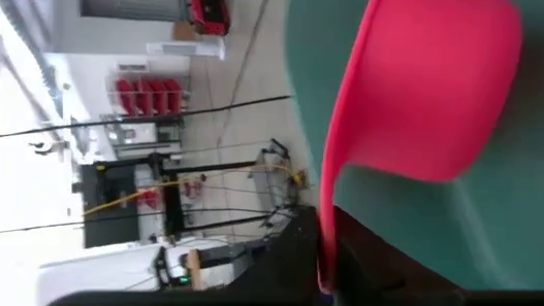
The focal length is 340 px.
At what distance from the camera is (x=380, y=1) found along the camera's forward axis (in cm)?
11.4

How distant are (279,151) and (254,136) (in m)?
0.720

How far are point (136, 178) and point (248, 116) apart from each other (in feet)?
4.604

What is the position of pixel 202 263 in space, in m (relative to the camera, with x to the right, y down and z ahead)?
(-0.461, 0.743, 2.245)

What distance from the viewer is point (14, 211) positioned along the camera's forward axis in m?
3.613

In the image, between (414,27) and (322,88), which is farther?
(322,88)

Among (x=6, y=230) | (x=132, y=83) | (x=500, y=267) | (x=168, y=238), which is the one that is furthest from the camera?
(x=132, y=83)

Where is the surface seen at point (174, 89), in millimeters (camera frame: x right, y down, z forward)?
(-1804, -1194, 6448)

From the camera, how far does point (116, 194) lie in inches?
93.61

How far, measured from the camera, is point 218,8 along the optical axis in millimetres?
3933

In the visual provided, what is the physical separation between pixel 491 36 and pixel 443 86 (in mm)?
23

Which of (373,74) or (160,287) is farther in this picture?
(160,287)

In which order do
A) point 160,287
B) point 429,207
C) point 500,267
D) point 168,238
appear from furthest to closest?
point 168,238 → point 160,287 → point 429,207 → point 500,267

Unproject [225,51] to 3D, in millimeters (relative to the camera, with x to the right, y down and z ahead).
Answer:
(-550, -1228, 4126)

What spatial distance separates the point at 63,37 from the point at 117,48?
0.694 meters

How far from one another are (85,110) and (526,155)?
248.67 inches

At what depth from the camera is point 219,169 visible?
116.83 inches

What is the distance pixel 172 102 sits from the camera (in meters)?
6.429

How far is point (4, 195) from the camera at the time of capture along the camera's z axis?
3626mm

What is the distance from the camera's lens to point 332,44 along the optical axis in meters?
0.195

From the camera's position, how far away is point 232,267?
2.240 metres

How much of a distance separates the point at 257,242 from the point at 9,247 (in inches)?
112.51

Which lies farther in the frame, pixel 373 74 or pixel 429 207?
pixel 429 207
